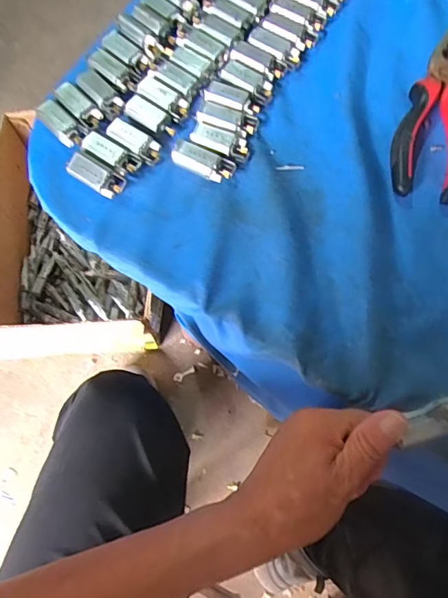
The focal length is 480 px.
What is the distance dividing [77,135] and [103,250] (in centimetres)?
9.7

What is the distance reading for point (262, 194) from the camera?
0.367m

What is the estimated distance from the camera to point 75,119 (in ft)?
1.227

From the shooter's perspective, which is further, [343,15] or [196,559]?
[343,15]

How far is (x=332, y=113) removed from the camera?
1.264ft

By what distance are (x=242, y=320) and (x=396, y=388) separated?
112 mm

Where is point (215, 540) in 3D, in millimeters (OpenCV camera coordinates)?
(-5, 141, 280)

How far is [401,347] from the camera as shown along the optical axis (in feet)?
1.080

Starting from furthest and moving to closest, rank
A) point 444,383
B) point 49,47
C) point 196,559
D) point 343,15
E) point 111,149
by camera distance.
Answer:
point 49,47, point 343,15, point 111,149, point 444,383, point 196,559

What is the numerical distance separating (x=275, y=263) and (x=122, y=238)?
0.115 metres

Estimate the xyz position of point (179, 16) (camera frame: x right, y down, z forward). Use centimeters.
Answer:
(-3.8, -24.1, 40.9)

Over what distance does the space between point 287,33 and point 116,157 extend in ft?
0.595

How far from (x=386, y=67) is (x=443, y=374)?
260mm

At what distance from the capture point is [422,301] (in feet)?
1.126

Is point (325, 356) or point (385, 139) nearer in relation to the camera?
point (325, 356)

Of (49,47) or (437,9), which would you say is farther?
(49,47)

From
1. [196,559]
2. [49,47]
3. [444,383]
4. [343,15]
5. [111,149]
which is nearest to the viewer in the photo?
[196,559]

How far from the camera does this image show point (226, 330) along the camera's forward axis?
1.103 feet

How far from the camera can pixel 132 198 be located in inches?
14.38

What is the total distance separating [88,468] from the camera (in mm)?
429

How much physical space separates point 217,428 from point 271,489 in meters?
0.652

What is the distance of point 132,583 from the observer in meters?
0.269

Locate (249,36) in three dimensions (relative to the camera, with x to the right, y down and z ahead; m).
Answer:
(0.022, -0.219, 0.401)
